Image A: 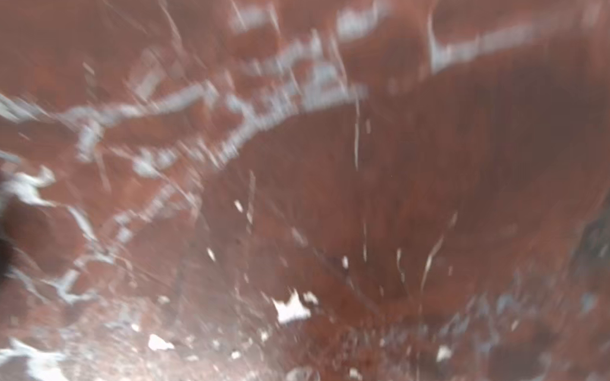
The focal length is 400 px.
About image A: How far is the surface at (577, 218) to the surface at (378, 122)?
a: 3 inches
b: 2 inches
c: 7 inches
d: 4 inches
a
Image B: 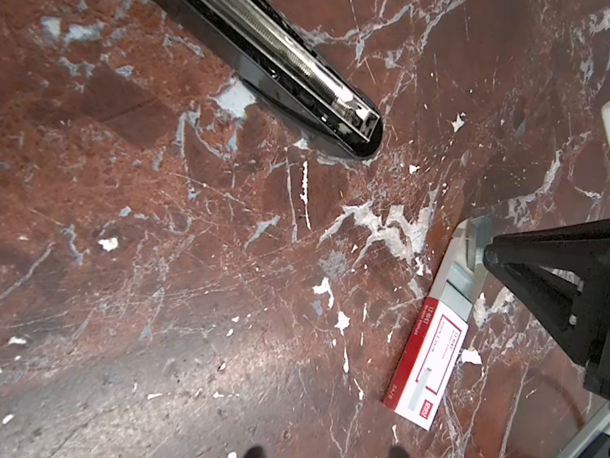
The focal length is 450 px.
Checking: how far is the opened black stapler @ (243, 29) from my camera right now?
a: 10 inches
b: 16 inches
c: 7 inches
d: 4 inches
c
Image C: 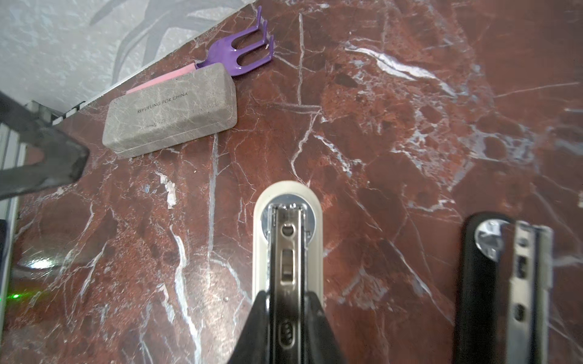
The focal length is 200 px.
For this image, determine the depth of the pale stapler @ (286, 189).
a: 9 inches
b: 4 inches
b
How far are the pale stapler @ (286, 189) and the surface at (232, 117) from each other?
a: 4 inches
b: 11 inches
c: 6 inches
c
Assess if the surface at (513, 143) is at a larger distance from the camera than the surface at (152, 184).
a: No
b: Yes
a
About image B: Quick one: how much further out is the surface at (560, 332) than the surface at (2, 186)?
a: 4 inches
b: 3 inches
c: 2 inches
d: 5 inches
a
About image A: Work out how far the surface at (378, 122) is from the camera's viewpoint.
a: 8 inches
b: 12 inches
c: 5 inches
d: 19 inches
c
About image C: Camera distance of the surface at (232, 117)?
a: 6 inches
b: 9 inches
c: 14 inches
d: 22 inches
b
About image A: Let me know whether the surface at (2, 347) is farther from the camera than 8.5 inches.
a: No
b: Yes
a
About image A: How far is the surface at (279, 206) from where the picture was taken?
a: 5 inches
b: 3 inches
a
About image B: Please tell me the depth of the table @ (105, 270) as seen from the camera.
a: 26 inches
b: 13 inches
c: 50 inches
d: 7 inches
d
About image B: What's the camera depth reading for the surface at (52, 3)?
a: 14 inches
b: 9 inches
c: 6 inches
c
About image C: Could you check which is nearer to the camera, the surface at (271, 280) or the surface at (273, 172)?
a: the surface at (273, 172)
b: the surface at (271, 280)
b
